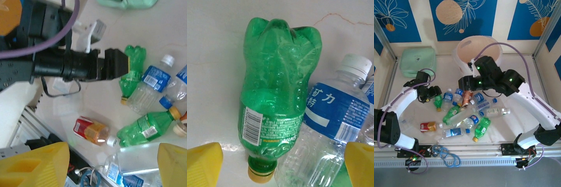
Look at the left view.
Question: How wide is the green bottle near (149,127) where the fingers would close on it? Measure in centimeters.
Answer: 6

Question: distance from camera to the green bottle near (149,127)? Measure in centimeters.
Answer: 37

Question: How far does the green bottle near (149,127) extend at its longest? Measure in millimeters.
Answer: 158

